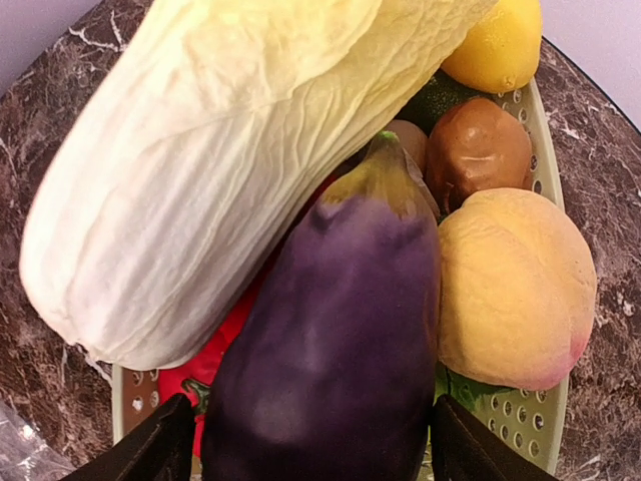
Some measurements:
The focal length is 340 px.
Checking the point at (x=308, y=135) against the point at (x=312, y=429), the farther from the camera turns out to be the point at (x=308, y=135).
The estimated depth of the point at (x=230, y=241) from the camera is 9.2 centimetres.
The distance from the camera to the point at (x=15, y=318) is 22.7 centimetres.
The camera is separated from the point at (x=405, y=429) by 7.2 centimetres.
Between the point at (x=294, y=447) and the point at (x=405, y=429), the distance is 2.7 centimetres.
